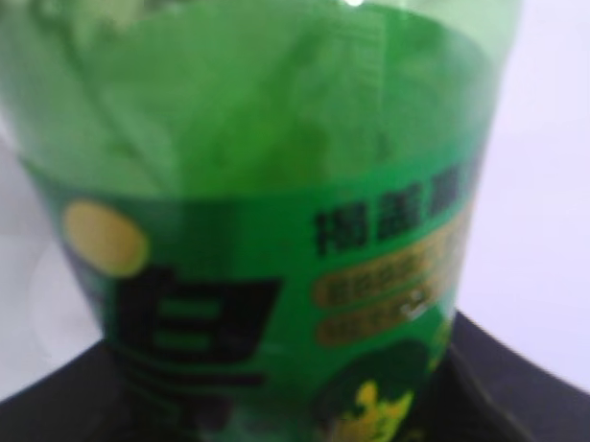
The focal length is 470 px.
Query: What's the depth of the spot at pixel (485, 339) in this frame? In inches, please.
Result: 3.3
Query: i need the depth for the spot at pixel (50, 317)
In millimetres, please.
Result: 237
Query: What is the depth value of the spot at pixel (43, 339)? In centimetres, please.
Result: 23.4
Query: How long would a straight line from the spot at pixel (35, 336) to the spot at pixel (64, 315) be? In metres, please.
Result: 0.015
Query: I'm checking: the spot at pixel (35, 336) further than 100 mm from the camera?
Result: Yes
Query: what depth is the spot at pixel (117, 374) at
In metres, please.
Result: 0.074
